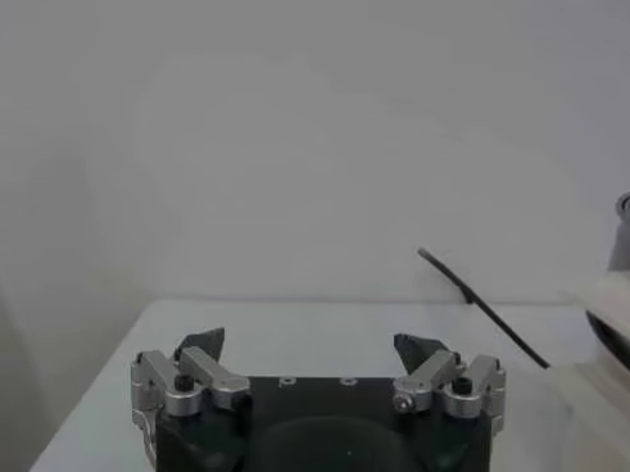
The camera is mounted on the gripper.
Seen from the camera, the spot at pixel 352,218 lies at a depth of 553mm.
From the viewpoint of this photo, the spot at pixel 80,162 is 507mm away.
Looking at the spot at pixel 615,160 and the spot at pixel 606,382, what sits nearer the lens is the spot at pixel 606,382.
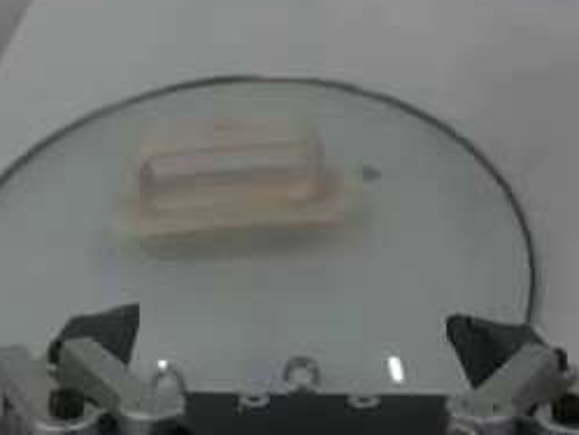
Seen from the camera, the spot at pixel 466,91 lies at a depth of 462mm.
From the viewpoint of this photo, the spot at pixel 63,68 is 502mm away.
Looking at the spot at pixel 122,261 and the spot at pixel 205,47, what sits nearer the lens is the spot at pixel 122,261.
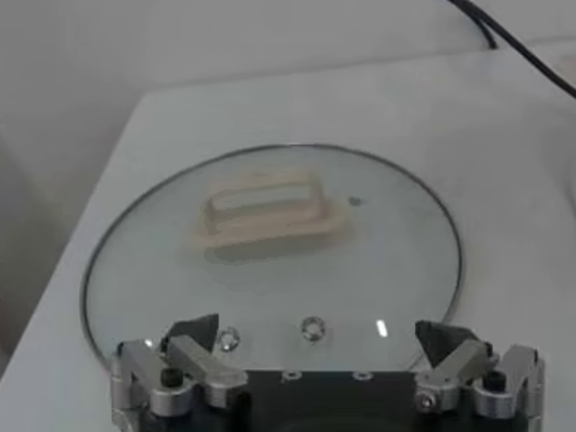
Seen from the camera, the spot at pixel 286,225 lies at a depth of 338mm.
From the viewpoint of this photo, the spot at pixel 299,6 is 569mm away.
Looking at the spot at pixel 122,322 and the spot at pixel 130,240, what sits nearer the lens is the spot at pixel 122,322.
